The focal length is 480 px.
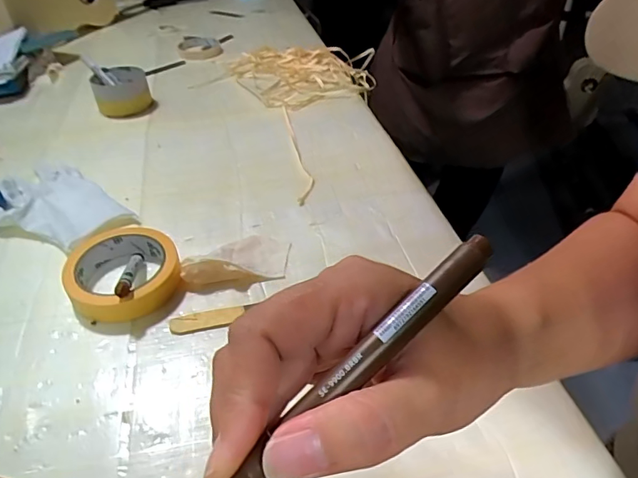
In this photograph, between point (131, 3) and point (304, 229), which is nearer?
point (304, 229)

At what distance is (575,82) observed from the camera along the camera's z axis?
63.98 inches

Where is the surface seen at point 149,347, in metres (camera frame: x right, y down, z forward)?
(-0.143, 0.092, 0.401)

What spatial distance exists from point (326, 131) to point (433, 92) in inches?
19.19

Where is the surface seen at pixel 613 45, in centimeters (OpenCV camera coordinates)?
(45.5, -29.9, 73.5)

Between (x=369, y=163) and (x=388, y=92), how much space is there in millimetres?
545

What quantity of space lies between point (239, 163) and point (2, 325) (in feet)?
1.01

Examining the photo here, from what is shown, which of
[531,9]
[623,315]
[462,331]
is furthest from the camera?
[531,9]

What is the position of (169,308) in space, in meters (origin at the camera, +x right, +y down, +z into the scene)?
(-0.136, 0.063, 0.433)

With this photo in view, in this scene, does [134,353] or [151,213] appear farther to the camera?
[151,213]

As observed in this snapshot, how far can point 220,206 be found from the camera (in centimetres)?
54.3

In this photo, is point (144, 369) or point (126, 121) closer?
point (144, 369)

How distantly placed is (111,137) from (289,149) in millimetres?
260

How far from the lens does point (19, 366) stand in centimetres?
38.7

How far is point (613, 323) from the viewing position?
238mm

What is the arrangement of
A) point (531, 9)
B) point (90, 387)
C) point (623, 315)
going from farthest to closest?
point (531, 9)
point (90, 387)
point (623, 315)

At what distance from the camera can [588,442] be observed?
0.32 metres

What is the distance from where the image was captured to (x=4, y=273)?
474 mm

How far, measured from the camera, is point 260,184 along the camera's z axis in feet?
1.87

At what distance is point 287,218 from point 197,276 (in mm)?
128

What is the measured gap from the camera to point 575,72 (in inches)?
63.07

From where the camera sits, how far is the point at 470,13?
35.73 inches

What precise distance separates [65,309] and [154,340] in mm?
93
